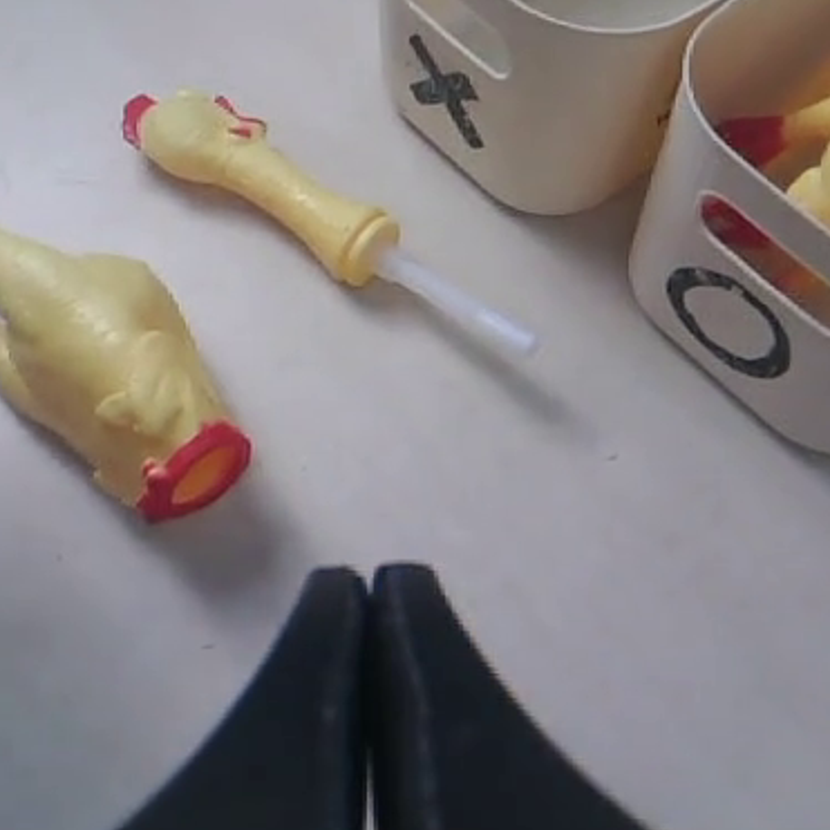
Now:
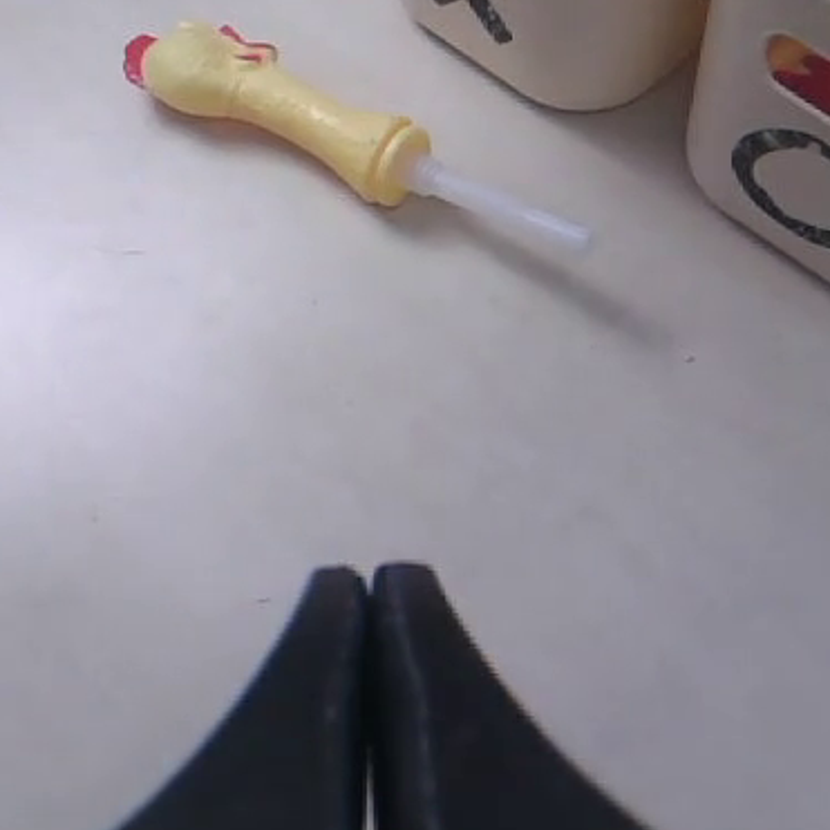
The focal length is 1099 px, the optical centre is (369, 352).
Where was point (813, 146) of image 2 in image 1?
[736, 289]
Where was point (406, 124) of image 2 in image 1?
[380, 215]
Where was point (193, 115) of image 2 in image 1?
[182, 178]
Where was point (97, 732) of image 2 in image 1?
[46, 758]
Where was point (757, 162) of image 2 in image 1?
[688, 291]
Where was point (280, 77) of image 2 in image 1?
[268, 154]
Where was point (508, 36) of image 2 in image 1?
[480, 144]
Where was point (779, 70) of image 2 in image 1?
[711, 223]
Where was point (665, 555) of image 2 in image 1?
[571, 639]
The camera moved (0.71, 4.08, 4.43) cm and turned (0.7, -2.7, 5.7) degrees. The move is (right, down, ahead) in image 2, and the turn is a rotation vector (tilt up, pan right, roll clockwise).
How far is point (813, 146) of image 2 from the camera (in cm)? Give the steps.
Same point in image 1: (736, 289)
Lens distortion: small
Corrected for the turn = (736, 289) rotated by (-0.7, 2.7, -5.7) degrees = (787, 262)
Shift in y = 262 - 146 = 116 px
Pixels from centre = 262 - 352 = -90 px
Depth = (focal length * move down - pixels from centre * move ahead) / shift = (1099 * 4.08 - (-90) * 4.43) / 116 = (4483.92 - (-398.7)) / 116 = 4882.62 / 116 = 42.1 cm
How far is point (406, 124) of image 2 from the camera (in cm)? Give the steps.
Same point in image 1: (380, 215)
Lens distortion: small
Corrected for the turn = (380, 215) rotated by (-0.7, 2.7, -5.7) degrees = (419, 225)
Shift in y = 225 - 124 = 101 px
Pixels from centre = 225 - 352 = -127 px
Depth = (focal length * move down - pixels from centre * move ahead) / shift = (1099 * 4.08 - (-127) * 4.43) / 101 = (4483.92 - (-562.61)) / 101 = 5046.53 / 101 = 50.0 cm
